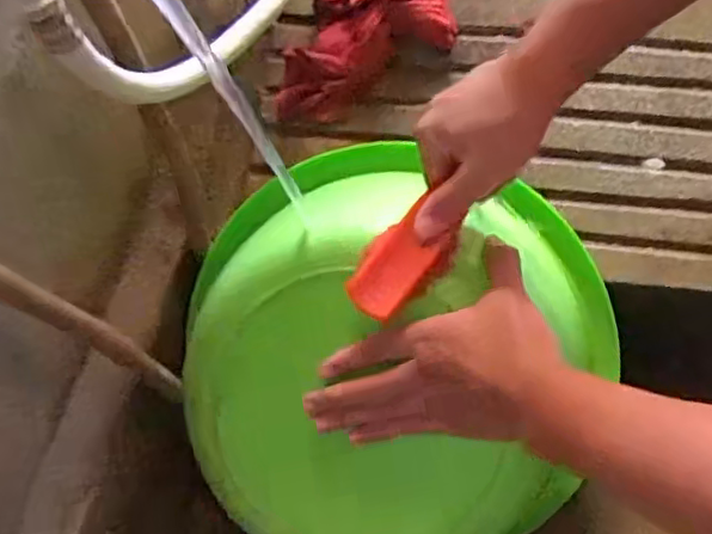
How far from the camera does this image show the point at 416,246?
480 millimetres

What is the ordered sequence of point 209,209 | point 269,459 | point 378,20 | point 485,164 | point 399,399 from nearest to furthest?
point 485,164
point 399,399
point 269,459
point 378,20
point 209,209

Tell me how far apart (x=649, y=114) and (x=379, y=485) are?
379mm

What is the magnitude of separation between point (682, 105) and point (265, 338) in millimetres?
399

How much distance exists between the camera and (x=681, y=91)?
22.92 inches

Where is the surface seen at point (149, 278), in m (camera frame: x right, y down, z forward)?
(-0.173, 0.009, 0.661)

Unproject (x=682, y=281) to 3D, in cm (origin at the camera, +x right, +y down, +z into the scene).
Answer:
(28.0, 1.3, 58.0)

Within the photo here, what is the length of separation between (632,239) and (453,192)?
8.71 inches

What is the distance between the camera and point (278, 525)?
546mm

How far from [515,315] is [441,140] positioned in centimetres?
12.5

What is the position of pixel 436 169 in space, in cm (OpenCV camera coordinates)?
(5.4, -6.6, 47.3)

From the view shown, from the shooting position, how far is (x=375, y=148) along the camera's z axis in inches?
24.14

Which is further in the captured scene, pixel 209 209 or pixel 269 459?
pixel 209 209

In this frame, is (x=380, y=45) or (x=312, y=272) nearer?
(x=312, y=272)

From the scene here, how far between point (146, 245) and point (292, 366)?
19.8 centimetres

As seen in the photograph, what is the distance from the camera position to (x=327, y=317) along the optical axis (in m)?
0.525

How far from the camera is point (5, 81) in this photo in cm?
49.7

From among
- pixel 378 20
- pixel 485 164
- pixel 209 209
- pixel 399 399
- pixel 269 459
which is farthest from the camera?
pixel 209 209

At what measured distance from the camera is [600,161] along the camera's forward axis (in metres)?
0.594

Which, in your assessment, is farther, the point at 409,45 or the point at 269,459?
the point at 409,45

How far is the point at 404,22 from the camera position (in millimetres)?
618

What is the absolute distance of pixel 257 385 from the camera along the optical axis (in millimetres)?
542

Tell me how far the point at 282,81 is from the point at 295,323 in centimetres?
24.8
